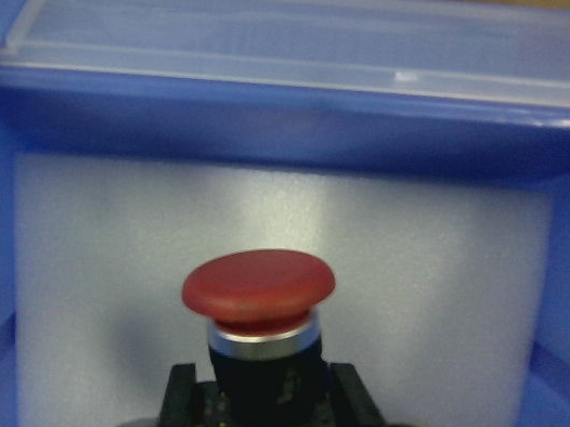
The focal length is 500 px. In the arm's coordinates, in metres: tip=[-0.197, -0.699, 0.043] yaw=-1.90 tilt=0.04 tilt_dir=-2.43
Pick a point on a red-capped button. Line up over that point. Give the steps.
Red-capped button: at (256, 293)
Where the gripper would land: (262, 393)
Error right in the image ≈ -0.003 m
Error up in the image ≈ 0.041 m
Image right, in the arm's axes = (cos(yaw), sin(yaw)) = (cos(-1.90), sin(-1.90)) = (-0.323, -0.946)
Image up, in the arm's axes = (-sin(yaw), cos(yaw)) = (0.946, -0.323)
Move = error right * image right + error up * image up = -0.003 * (-0.323, -0.946) + 0.041 * (0.946, -0.323) = (0.040, -0.010) m
Target = tip + move = (-0.197, -0.699) + (0.040, -0.010) = (-0.157, -0.709) m
Distance to move = sqrt(0.040^2 + (-0.010)^2) = 0.041 m
Lined up already (within 0.02 m)? 0.041 >= 0.02, so no
